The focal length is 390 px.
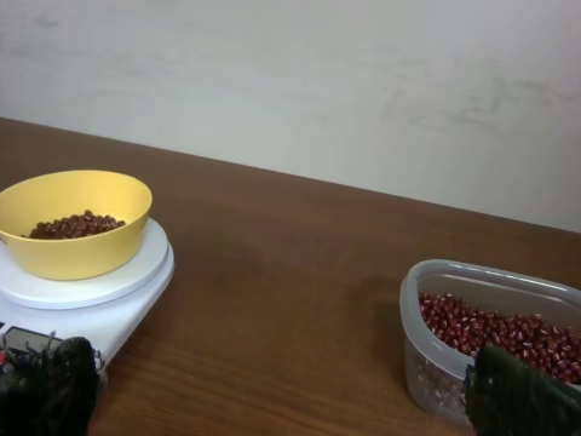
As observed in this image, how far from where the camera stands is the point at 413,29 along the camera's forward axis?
513mm

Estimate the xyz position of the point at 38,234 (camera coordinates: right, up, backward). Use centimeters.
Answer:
(-21.6, -1.4, -33.3)

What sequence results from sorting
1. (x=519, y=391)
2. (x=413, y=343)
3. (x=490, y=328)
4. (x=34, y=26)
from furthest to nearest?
(x=34, y=26)
(x=490, y=328)
(x=413, y=343)
(x=519, y=391)

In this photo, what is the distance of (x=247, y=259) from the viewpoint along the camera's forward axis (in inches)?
16.68

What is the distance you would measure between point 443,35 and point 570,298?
1.186 feet

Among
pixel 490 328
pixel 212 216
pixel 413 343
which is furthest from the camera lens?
pixel 212 216

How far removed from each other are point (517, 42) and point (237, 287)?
46.0 centimetres

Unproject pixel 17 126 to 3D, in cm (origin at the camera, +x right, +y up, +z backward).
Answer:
(-47.9, 16.0, -67.9)

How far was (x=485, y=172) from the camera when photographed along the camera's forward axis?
0.577m

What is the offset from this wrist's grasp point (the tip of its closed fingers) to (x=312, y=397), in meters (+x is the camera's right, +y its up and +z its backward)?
(0.017, -0.096, -0.191)

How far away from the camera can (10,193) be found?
1.051 feet

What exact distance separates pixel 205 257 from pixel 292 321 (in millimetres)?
125

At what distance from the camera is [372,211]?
1.853 ft

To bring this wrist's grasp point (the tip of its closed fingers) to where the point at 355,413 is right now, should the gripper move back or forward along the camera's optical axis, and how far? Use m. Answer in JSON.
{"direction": "forward", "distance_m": 0.184}

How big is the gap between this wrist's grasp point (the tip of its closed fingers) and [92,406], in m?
0.049

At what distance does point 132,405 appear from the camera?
0.861 feet

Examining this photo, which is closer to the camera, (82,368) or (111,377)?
(82,368)

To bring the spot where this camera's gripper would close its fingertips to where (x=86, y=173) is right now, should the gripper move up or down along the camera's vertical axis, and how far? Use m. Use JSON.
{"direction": "up", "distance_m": 0.076}

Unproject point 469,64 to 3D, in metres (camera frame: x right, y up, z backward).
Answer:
(0.236, 0.203, -0.518)

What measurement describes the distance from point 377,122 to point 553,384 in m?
0.539

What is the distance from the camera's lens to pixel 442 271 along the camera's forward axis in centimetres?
32.0

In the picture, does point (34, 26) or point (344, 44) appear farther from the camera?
point (34, 26)

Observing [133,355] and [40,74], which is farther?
[40,74]

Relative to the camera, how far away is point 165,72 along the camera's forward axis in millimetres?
608

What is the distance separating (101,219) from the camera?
0.366 meters

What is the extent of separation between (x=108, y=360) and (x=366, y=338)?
20.7cm

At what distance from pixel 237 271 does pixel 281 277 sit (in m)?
0.045
